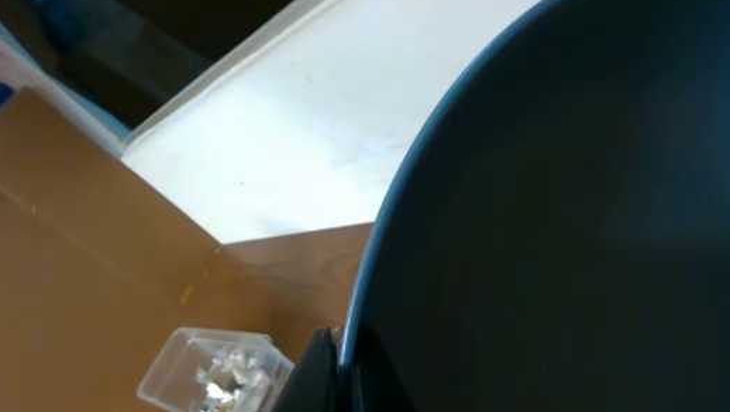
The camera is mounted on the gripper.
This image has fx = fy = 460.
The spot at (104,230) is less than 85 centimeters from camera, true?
nope
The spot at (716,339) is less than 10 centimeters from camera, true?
nope
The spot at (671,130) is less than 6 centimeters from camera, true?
nope
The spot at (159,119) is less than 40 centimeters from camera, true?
nope
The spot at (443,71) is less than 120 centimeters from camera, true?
yep
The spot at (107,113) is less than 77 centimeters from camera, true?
nope
